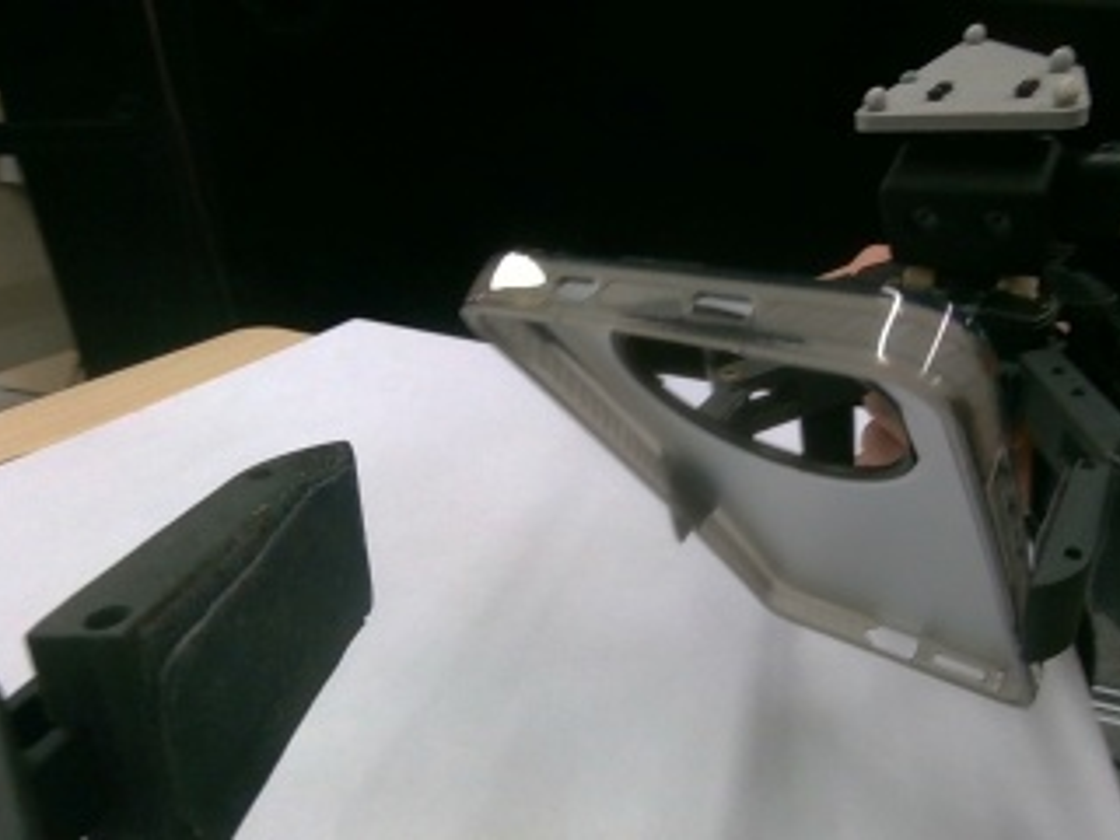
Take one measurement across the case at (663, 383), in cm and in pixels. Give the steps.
Actual size ≈ 9.3 cm
Opposite edges: (463, 305), (1020, 524)
Apparent size = √((1020 - 463)² + (524 - 305)²) = 599 px
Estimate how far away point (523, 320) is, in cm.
12.9
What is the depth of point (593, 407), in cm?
15.6
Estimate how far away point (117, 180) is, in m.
1.194
